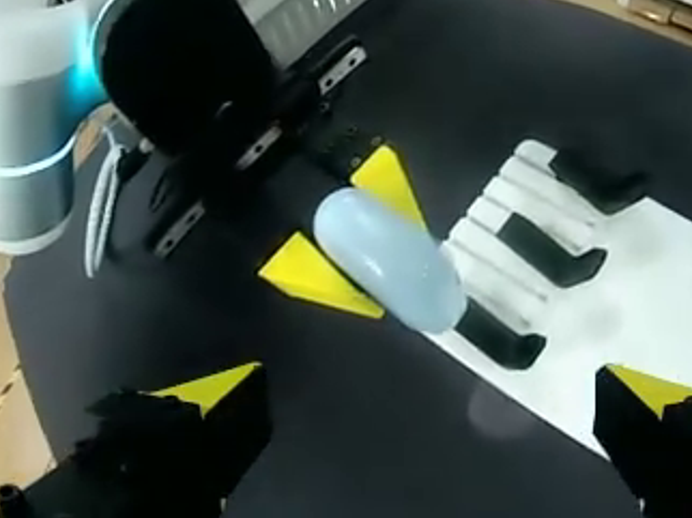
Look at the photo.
<question>Is it point (x=314, y=377) or point (x=347, y=256) that's closer to the camera?</question>
<answer>point (x=347, y=256)</answer>
<question>Kindly provide the distance between point (x=372, y=127) and point (x=673, y=420). In m, please. Just the number.</question>
<answer>0.338</answer>
<question>Let me know the depth of point (x=673, y=420). In m, please. Just the number.</question>
<answer>0.064</answer>
<question>distance from camera to point (x=456, y=344)? In m, please. Just the number.</question>
<answer>0.265</answer>
<question>Depth to point (x=372, y=127), please. In m, please. Just the number.</question>
<answer>0.369</answer>
